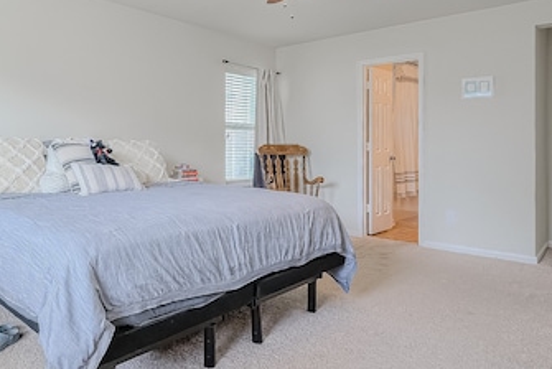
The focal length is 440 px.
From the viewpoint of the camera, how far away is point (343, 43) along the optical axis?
221 inches

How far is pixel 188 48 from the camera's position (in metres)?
4.75

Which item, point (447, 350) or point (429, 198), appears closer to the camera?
point (447, 350)

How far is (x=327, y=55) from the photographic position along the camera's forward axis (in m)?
5.75

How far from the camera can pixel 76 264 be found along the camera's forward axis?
5.38ft

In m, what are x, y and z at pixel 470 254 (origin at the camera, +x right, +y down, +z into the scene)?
(1.92, 0.68, 5.05)

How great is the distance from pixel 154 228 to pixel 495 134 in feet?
13.0

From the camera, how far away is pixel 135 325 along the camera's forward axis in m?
1.84

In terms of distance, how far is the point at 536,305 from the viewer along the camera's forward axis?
360 cm

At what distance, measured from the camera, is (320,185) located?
19.1 feet

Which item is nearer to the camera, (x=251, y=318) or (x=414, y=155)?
(x=251, y=318)

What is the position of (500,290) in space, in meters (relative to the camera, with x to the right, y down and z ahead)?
(1.67, 0.80, 3.89)

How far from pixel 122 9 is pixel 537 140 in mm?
4255

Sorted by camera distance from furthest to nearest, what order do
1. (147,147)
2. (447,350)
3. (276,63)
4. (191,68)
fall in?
(276,63) > (191,68) > (147,147) > (447,350)

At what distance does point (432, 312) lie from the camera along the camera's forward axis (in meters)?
3.33

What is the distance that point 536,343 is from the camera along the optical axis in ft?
9.69

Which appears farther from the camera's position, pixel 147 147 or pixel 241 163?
pixel 241 163

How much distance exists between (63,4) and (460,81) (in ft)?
13.3

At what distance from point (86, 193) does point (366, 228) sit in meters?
3.74

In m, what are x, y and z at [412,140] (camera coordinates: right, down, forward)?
(2.35, -0.83, 8.45)

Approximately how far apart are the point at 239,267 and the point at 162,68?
2.89 m

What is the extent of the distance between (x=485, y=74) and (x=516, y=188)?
1.16m

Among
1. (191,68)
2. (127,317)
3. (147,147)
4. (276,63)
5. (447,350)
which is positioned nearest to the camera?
(127,317)
